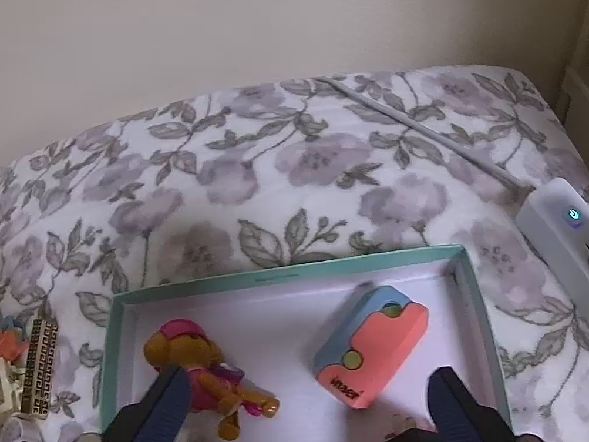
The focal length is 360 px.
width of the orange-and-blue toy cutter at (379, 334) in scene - 4.0 cm
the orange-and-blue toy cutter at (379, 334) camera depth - 19.3 cm
